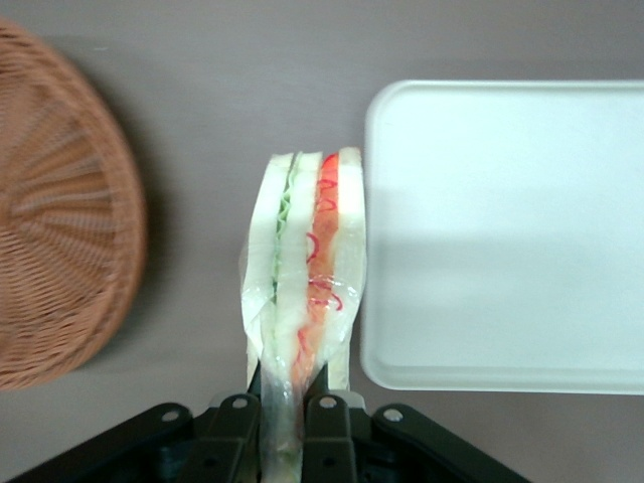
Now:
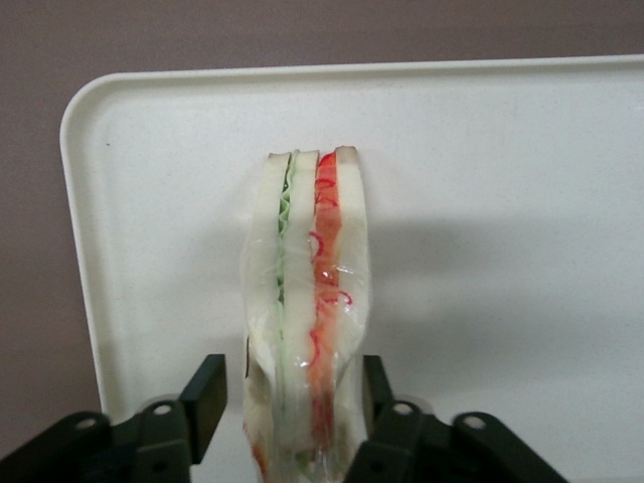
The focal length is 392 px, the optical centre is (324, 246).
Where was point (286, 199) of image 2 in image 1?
moved
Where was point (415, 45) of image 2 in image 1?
[595, 67]
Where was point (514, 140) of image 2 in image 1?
out of view
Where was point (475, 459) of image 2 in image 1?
on the gripper
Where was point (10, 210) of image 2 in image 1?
hidden
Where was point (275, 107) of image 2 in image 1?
[500, 103]
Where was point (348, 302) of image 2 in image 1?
moved
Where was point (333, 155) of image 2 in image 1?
moved
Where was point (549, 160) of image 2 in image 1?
out of view
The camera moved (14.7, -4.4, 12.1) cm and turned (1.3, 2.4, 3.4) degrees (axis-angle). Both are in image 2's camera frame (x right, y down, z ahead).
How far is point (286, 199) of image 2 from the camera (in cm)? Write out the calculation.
Match in image 1: it moved, so can't triangulate
Depth ≈ 17.0 cm
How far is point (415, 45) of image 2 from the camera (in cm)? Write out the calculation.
Match in image 1: (595, 67)
Lens distortion: small
With the camera's turn undone = (595, 67) rotated by (-1.3, -2.4, -3.4) degrees = (559, 68)
Shift in x = 559 − 415 = 144 px
Pixels from centre = 559 − 324 = 235 px
Depth = (focal length × move right − pixels from centre × move ahead) ÷ shift = (392 × 14.7 − 235 × 12.1) ÷ 144 = (5762.4 − 2843.5) ÷ 144 = 2918.9 ÷ 144 = 20.3 cm
